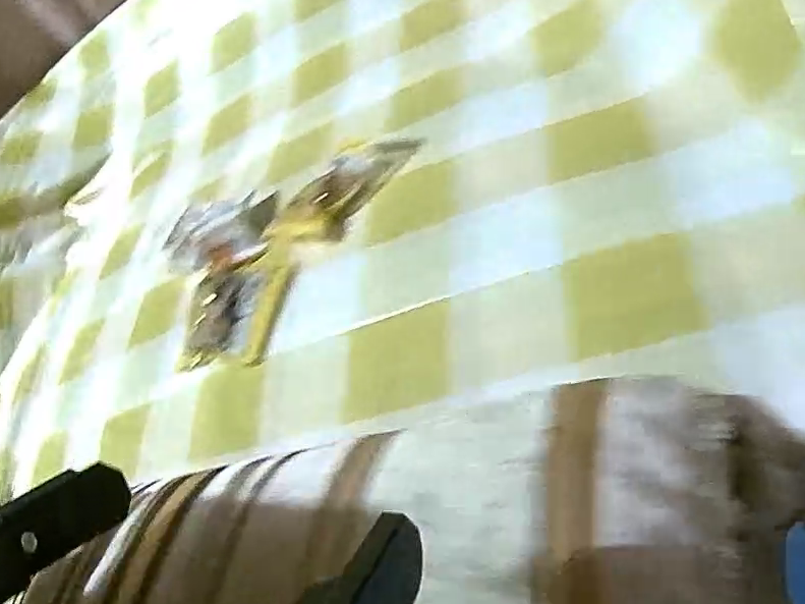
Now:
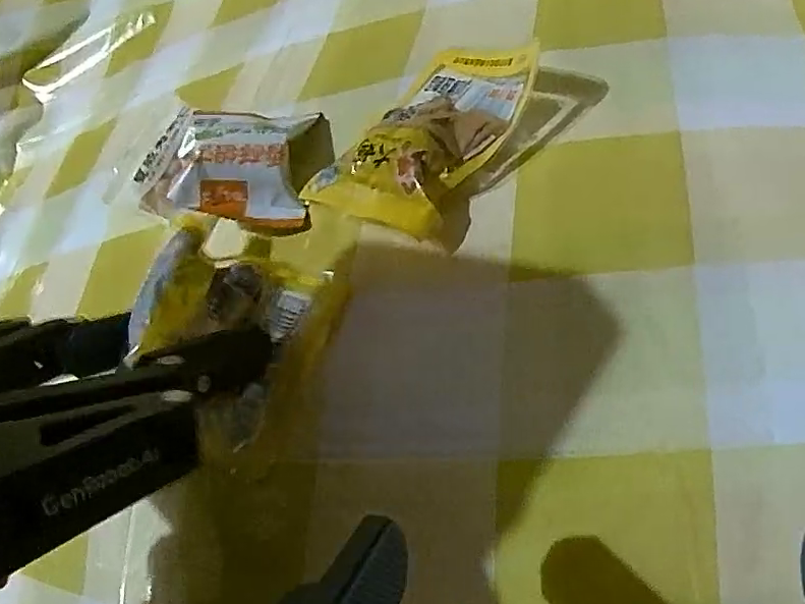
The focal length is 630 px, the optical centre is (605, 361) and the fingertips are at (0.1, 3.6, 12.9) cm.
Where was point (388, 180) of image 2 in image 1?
[303, 215]
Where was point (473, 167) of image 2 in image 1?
[347, 198]
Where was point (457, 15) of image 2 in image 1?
[349, 120]
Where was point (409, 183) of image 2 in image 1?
[313, 213]
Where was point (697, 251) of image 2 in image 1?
[455, 210]
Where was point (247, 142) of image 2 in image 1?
[230, 212]
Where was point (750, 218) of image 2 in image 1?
[486, 187]
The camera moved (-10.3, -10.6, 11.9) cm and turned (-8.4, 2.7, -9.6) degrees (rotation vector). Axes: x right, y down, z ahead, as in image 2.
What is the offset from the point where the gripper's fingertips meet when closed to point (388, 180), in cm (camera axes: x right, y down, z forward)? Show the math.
Same point in image 1: (303, 215)
Lens distortion: too large to triangulate
Estimated depth ≈ 19.3 cm
Right of the camera ≈ -7.2 cm
Down from the camera ≈ -5.9 cm
Offset = (right, down, depth) - fingertips = (-7.2, -5.9, 19.3) - (0.1, 3.6, 12.9) = (-7.3, -9.5, 6.4) cm
Between the fingers? no
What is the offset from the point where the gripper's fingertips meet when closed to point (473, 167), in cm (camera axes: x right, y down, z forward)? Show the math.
Same point in image 1: (347, 198)
Lens distortion: too large to triangulate
Estimated depth ≈ 19.7 cm
Right of the camera ≈ -4.3 cm
Down from the camera ≈ -6.4 cm
Offset = (right, down, depth) - fingertips = (-4.3, -6.4, 19.7) - (0.1, 3.6, 12.9) = (-4.4, -10.0, 6.8) cm
Between the fingers? no
